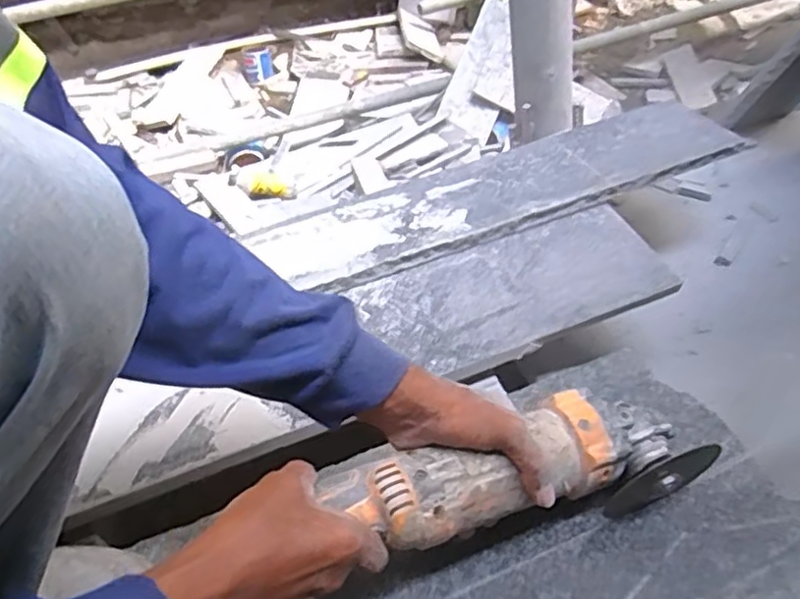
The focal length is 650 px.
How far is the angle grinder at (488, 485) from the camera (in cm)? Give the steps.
Endpoints: (336, 508), (715, 443)
Actual size ≈ 28.6 cm
Size in pixels = √((715 − 336)² + (508 − 443)²) = 385 px
Distance = focal length × actual size / size in pixels = 650 × 28.6 / 385 = 48.3 cm
